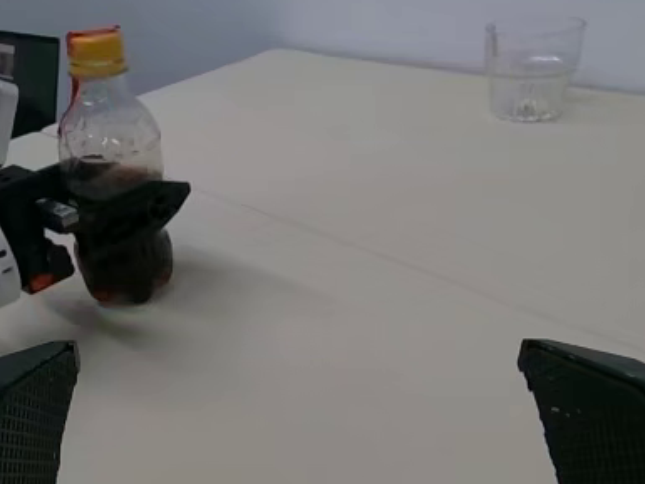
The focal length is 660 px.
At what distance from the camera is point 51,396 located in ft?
0.278

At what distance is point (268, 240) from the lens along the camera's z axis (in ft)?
1.594

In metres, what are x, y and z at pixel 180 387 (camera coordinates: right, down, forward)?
(-0.075, 0.077, 0.343)

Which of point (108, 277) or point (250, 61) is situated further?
point (250, 61)

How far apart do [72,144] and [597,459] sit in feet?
1.051

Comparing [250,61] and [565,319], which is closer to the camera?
[565,319]

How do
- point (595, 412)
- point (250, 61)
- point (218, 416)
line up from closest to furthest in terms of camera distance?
point (595, 412)
point (218, 416)
point (250, 61)

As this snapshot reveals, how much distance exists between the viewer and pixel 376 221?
1.652ft

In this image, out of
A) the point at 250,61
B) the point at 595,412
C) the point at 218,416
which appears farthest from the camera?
the point at 250,61

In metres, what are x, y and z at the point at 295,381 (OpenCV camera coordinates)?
(-0.014, 0.073, 0.345)

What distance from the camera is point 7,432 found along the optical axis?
69 mm

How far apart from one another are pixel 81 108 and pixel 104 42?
0.118 feet

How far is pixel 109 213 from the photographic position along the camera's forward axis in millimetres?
355

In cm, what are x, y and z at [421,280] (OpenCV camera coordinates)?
(6.1, 2.5, 42.7)

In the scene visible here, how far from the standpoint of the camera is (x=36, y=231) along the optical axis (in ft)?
1.129

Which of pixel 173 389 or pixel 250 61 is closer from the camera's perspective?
pixel 173 389

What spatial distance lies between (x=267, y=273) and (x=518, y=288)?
0.512ft

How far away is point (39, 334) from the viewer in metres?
0.389

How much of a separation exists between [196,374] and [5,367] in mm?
281

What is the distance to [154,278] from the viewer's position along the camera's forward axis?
0.398 metres

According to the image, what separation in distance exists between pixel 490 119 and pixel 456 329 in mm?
365

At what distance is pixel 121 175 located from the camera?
35.7cm
